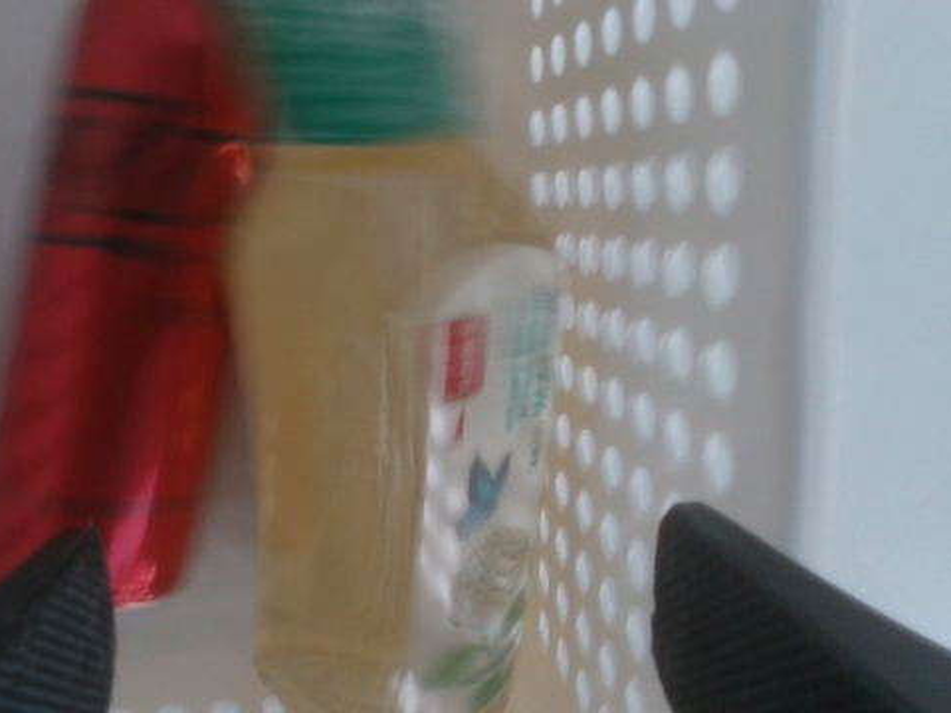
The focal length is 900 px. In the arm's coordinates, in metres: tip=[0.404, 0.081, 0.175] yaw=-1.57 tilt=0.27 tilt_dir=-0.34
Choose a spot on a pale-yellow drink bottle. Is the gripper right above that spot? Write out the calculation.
Pale-yellow drink bottle: pixel (371, 414)
Going straight down, the gripper lands at: (359, 493)
Error right in the image: about 0.003 m
Error up in the image: about 0.015 m
Image right, in the arm's axes = (cos(yaw), sin(yaw)) = (cos(-1.57), sin(-1.57)) = (0.001, -1.000)
Image up, in the arm's axes = (-sin(yaw), cos(yaw)) = (1.000, 0.001)
Move = error right * image right + error up * image up = 0.003 * (0.001, -1.000) + 0.015 * (1.000, 0.001) = (0.015, -0.003) m
Target = tip + move = (0.404, 0.081) + (0.015, -0.003) = (0.419, 0.078) m
Length of the move = sqrt(0.015^2 + (-0.003)^2) = 0.015 m
Lined up (within 0.02 m)? 0.015 < 0.02, so yes
